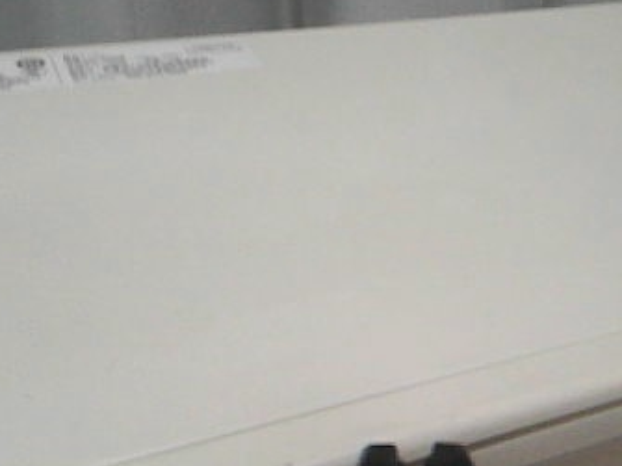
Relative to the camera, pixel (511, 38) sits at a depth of 13 inches.
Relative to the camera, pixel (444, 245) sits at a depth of 8 inches.
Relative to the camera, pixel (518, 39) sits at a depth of 13 inches.
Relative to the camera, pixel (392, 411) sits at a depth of 7 inches.
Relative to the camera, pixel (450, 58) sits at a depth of 12 inches.
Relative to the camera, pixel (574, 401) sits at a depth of 7 inches.
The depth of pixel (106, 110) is 11 inches.
